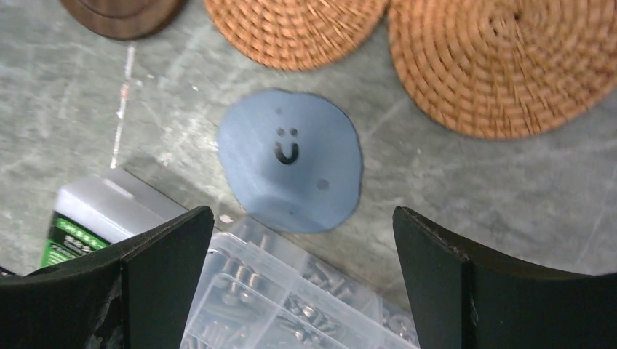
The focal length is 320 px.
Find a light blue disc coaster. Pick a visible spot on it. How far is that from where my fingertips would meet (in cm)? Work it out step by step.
Where the fingertips would meet: at (302, 212), depth: about 14.9 cm
Light blue disc coaster: at (289, 155), depth: about 18.1 cm
Ahead = object depth - fingertip depth = 18.1 - 14.9 = 3.2 cm
Right of the fingertips: about -0.8 cm
Down from the fingertips: about -2.8 cm
Straight-line distance = sqrt(ahead^2 + right^2 + down^2) = sqrt(3.2^2 + (-0.8)^2 + (-2.8)^2) = 4.3 cm
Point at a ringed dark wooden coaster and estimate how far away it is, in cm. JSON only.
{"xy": [123, 19], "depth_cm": 17.0}
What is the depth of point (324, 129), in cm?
17.3
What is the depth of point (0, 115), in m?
0.214
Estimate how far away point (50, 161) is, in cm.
21.7
